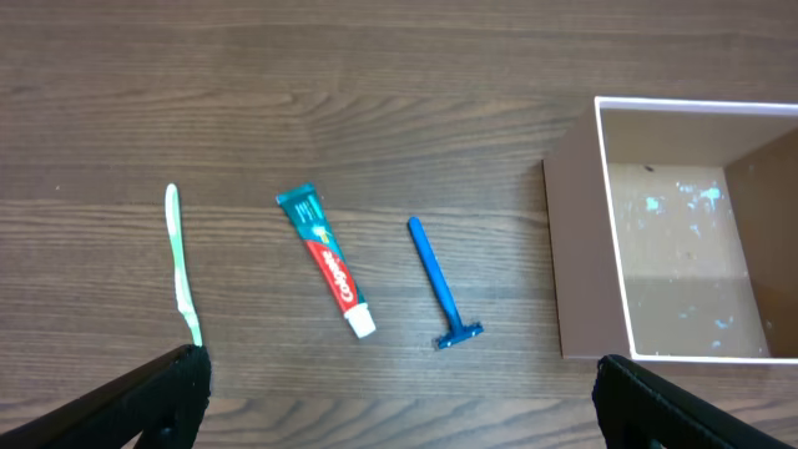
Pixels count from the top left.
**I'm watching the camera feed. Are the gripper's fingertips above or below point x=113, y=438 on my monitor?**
In the shot, the gripper's fingertips are above point x=113, y=438.

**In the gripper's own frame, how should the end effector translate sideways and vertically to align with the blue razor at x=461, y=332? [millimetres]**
Aligning the claw with the blue razor at x=461, y=332 in the gripper frame takes 51 mm to the right and 154 mm down.

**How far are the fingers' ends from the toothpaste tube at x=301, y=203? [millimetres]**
It measures 282 mm.

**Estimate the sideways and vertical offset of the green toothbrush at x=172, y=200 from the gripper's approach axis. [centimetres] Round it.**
Move 20 cm to the left and 7 cm down.

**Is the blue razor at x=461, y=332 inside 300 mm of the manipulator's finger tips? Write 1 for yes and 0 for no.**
1

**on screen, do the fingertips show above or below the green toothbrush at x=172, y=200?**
In the picture, the fingertips are below the green toothbrush at x=172, y=200.

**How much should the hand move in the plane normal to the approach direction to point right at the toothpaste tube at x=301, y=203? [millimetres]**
To center the toothpaste tube at x=301, y=203 on the tool axis, the gripper moves 88 mm to the left and 68 mm down.

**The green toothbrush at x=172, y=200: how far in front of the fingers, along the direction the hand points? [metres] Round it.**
0.26 m along the approach axis.

